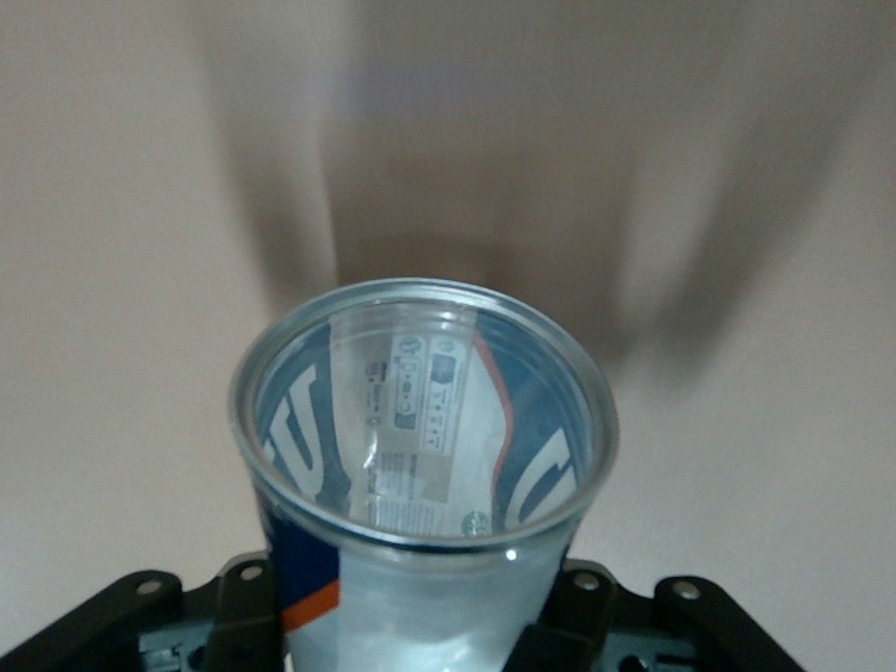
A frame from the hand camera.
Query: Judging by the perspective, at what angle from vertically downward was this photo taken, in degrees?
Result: 34
